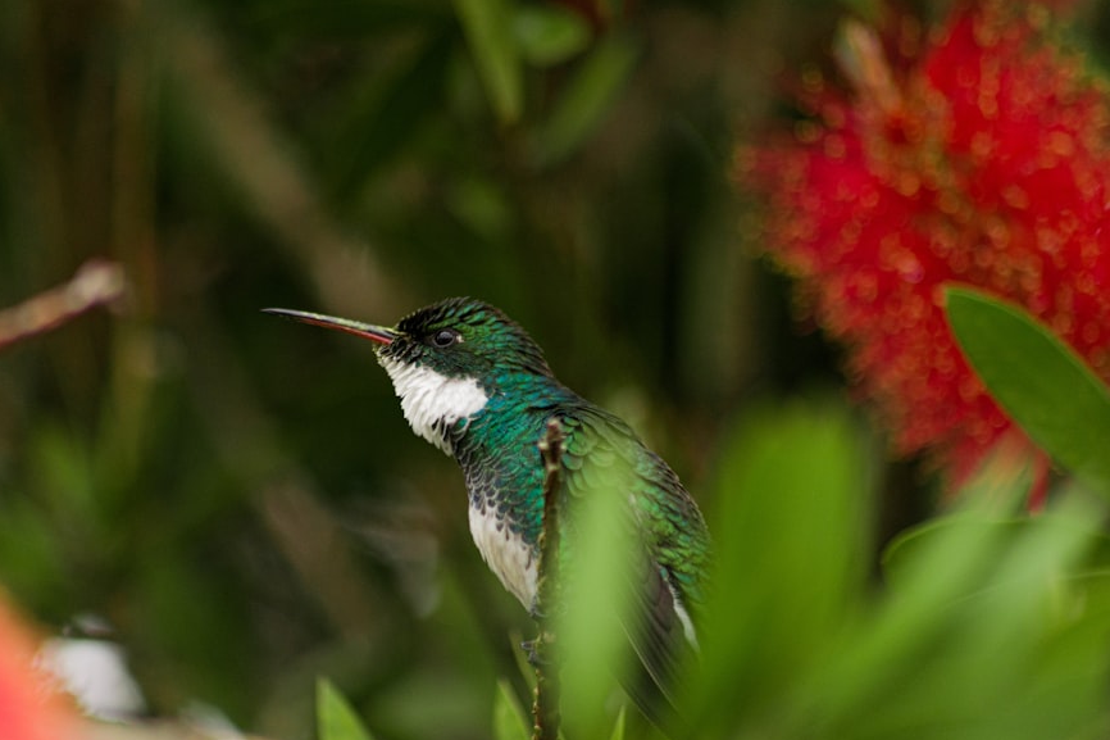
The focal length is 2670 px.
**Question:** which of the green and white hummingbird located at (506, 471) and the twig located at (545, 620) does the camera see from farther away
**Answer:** green and white hummingbird

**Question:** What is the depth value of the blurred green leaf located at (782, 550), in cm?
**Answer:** 32.2

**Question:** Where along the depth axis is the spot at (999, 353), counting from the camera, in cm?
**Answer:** 42.7

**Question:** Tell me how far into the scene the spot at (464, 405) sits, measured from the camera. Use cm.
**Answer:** 47.1

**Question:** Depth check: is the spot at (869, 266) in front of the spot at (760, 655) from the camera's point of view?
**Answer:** Nope

